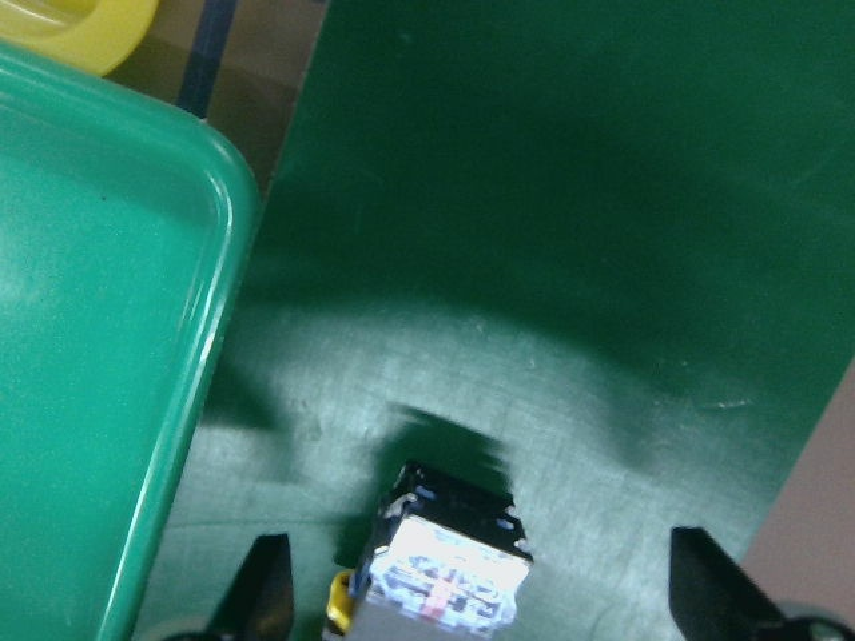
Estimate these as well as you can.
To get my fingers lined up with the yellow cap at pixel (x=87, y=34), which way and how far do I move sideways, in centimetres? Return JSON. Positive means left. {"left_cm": 10.7}
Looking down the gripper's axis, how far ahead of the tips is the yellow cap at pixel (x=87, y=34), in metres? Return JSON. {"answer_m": 0.026}
